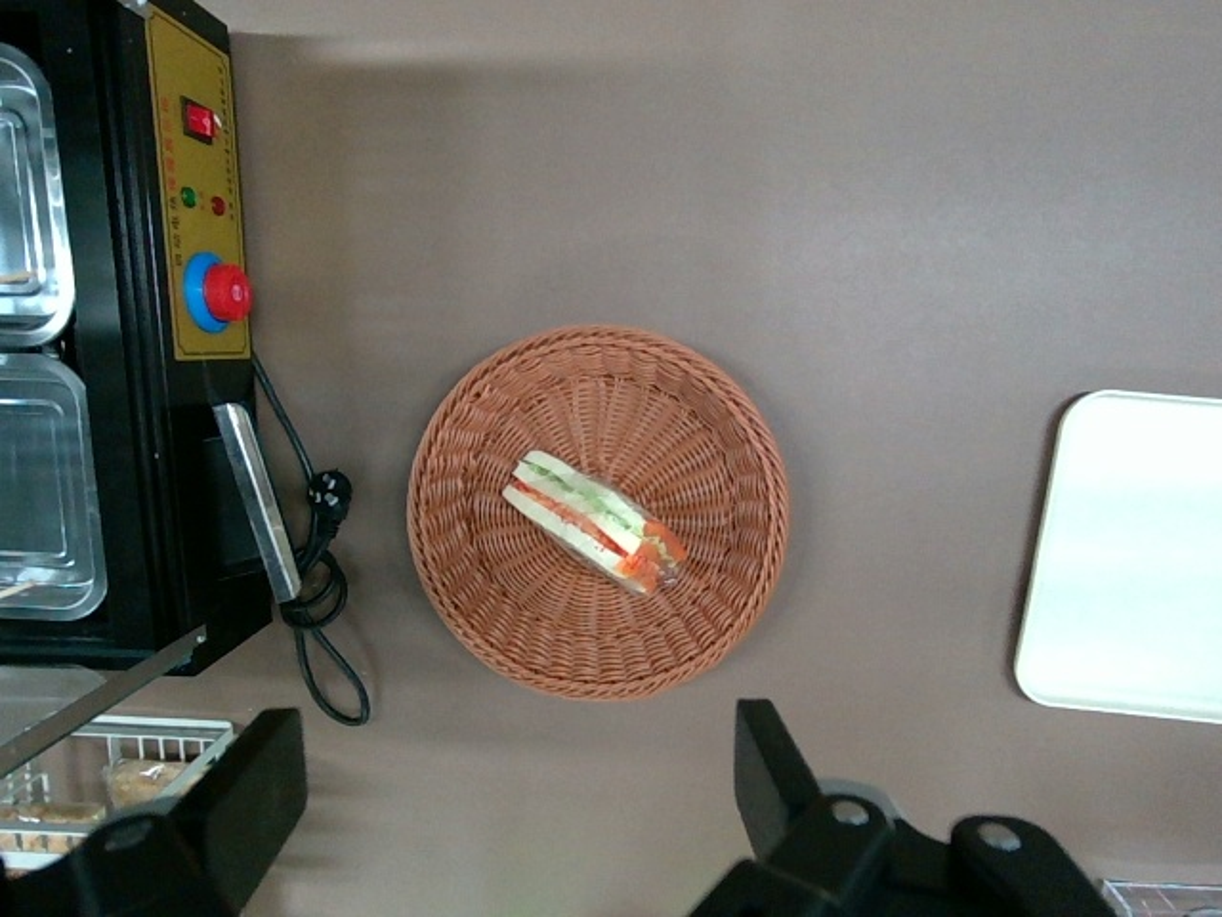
Q1. For a two-finger grasp, how wide is the round reddish-brown basket near (575, 669)? Reply in plain English.
A1. roughly 29.7 cm

Q2. Let me know the depth of the sandwich near (596, 522). Reply in plain English.
A2. Roughly 52.3 cm from the viewpoint.

Q3. Range to the round reddish-brown basket near (575, 669)? Reply in plain English.
A3. Its depth is about 60.7 cm.

Q4. Find the distance between the black control box near (193, 287) and the camera. Reply in plain English.
A4. It's about 52.2 cm away.

